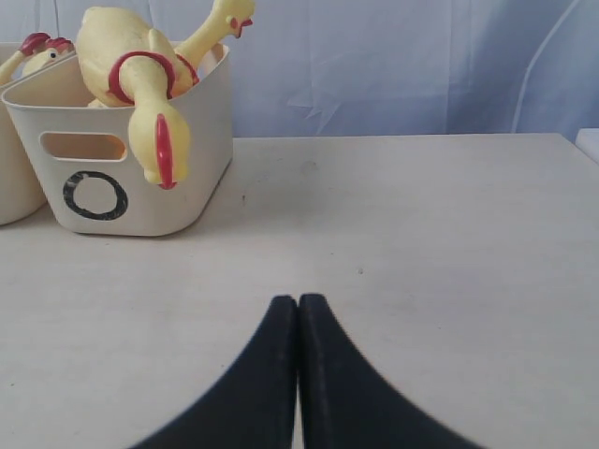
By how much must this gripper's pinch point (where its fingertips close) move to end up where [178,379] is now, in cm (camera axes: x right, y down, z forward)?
(-8.5, 9.3, 21.3)

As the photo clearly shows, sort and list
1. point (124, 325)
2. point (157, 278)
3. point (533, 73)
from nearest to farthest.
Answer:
point (124, 325)
point (157, 278)
point (533, 73)

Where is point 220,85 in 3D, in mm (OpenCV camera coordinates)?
(-90, -139, 537)

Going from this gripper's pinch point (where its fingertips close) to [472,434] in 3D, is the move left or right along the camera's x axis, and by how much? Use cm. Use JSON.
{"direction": "right", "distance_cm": 11.0}

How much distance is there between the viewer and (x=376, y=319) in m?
0.38

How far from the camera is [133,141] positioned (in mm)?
291

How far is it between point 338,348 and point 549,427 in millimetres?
281

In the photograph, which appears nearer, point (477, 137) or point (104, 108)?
point (104, 108)

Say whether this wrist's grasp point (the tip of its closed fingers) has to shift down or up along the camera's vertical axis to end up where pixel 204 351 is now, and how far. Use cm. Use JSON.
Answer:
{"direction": "down", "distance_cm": 8.0}

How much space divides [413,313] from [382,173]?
0.24 meters

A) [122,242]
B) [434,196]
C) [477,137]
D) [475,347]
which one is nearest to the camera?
[475,347]

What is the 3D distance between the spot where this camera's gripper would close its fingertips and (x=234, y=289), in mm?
300

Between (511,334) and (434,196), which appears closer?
(511,334)

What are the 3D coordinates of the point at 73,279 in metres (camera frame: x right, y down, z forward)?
(-0.207, 0.069, 0.429)

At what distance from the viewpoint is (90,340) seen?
0.36m

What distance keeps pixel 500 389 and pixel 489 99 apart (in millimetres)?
562

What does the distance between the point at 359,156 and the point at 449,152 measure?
12.3cm

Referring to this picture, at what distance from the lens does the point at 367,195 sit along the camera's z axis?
0.55 m

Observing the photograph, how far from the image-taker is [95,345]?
362 mm

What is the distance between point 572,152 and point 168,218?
1.734 feet

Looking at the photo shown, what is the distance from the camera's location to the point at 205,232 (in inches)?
19.26

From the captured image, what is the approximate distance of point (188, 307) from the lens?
15.52 inches

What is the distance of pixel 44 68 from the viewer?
1.623 ft

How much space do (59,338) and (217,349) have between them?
0.420 ft

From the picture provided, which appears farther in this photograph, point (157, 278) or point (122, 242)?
point (122, 242)

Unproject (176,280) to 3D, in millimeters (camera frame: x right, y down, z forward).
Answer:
(-112, 69, 425)

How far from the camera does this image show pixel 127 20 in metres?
0.42
